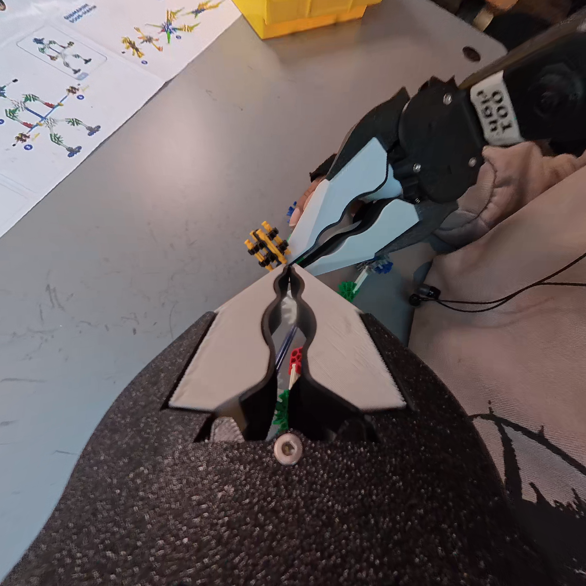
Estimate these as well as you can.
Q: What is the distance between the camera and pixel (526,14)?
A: Roughly 88.2 cm.
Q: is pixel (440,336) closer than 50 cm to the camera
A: yes
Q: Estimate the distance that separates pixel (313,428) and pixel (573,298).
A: Straight line: 20.0 cm.
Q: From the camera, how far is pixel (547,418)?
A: 13.9 cm, roughly.
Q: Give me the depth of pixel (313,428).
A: About 20.4 cm.
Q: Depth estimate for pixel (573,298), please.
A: About 15.4 cm from the camera.
